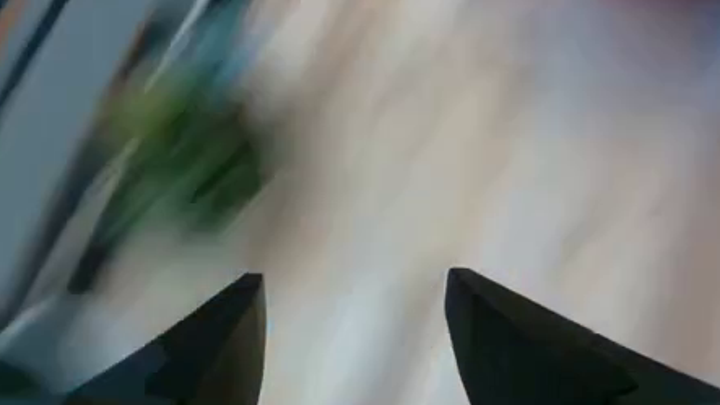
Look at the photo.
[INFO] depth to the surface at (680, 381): 2.6 inches.
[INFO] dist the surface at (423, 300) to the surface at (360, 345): 1.8 inches.
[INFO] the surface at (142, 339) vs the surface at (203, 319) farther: The surface at (142, 339).
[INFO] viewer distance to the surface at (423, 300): 12.3 inches.
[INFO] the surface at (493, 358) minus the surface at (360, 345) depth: -8.9 inches.
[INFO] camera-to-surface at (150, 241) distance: 14.3 inches.
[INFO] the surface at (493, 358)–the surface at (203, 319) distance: 1.8 inches.
